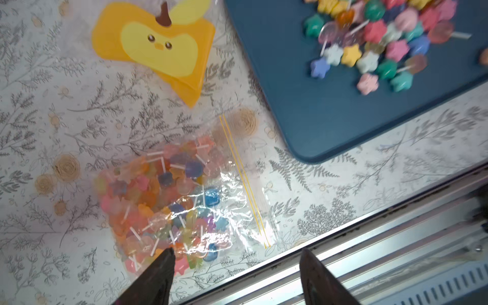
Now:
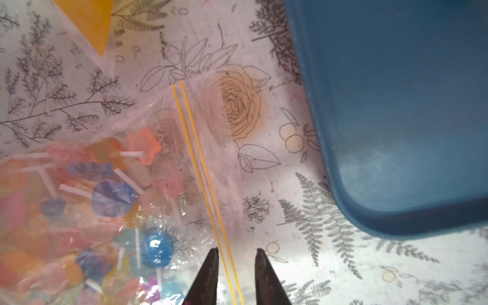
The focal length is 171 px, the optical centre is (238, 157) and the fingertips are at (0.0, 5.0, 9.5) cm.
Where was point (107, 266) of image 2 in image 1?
[188, 209]
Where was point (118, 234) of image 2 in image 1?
[194, 189]
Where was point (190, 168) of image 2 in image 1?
[227, 151]
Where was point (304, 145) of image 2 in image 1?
[275, 134]
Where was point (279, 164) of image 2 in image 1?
[266, 144]
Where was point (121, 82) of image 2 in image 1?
[192, 117]
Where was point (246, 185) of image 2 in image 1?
[253, 156]
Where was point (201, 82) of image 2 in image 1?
[229, 114]
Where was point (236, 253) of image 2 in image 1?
[252, 191]
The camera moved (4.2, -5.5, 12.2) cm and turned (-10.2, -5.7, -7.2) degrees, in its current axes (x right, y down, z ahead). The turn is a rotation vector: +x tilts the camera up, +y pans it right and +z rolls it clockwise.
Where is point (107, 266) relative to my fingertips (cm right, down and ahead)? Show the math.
Match in image 1: (188, 209)
Lens distortion: small
Without the rotation = (188, 209) rotated by (10.2, 5.7, 7.2) degrees = (203, 171)
Disparity in x = 203 - 107 = 96 px
Pixels from centre = 203 - 238 = -35 px
Depth = (focal length * move right - pixels from centre * move ahead) / disparity = (171 * 4.2 - (-35) * 12.2) / 96 = (718.2 - (-427)) / 96 = 1145.2 / 96 = 11.9 cm
Right of the camera ≈ -9.1 cm
Down from the camera ≈ 7.1 cm
From the fingertips = (right, down, depth) - fingertips = (-9.1, 7.1, 11.9) - (0.0, 5.0, 9.5) = (-9.1, 2.1, 2.4) cm
Is that point where the fingertips would close? no
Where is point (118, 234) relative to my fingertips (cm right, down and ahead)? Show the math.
Match in image 1: (194, 189)
Lens distortion: small
Without the rotation = (194, 189) rotated by (10.2, 5.7, 7.2) degrees = (211, 153)
Disparity in x = 211 - 118 = 93 px
Pixels from centre = 211 - 238 = -27 px
Depth = (focal length * move right - pixels from centre * move ahead) / disparity = (171 * 4.2 - (-27) * 12.2) / 93 = (718.2 - (-329.4)) / 93 = 1047.6 / 93 = 11.3 cm
Right of the camera ≈ -7.9 cm
Down from the camera ≈ 4.7 cm
From the fingertips = (right, down, depth) - fingertips = (-7.9, 4.7, 11.3) - (0.0, 5.0, 9.5) = (-7.9, -0.3, 1.8) cm
Is that point where the fingertips would close? no
